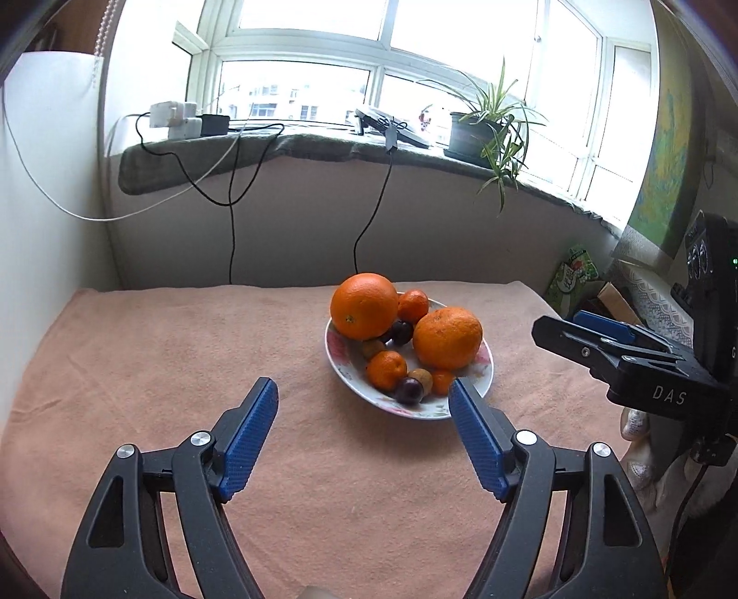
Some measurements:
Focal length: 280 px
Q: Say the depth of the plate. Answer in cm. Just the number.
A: 27.0
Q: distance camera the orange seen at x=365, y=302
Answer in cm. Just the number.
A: 25.9
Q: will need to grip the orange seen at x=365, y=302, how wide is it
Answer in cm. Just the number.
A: 6.5
